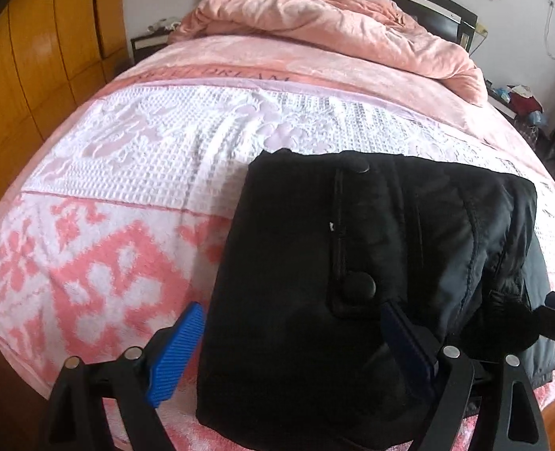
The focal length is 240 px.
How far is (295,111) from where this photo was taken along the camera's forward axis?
1.228ft

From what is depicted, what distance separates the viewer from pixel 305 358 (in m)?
0.11

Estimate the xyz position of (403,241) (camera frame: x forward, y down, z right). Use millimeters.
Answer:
(128, 9, 73)

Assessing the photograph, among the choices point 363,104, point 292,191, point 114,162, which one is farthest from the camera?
point 363,104

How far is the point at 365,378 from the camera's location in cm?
9.8

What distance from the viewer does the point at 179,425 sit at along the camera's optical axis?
12.3 cm

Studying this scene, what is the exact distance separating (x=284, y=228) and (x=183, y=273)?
0.10 m

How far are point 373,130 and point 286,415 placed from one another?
1.294ft

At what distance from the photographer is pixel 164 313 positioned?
0.18m

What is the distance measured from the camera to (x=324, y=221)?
0.15m

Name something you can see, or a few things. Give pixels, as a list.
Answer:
- cluttered nightstand (521, 100)
- rumpled pink duvet (331, 21)

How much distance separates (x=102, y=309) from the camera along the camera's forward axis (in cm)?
17.1

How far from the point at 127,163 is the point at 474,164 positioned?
592mm

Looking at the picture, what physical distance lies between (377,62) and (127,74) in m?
0.86

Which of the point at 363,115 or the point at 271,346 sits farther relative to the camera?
the point at 363,115

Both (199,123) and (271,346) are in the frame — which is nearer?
(271,346)

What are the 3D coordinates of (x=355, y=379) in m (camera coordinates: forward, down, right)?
(0.099, 0.076, 0.038)

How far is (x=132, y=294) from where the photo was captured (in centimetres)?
18.4
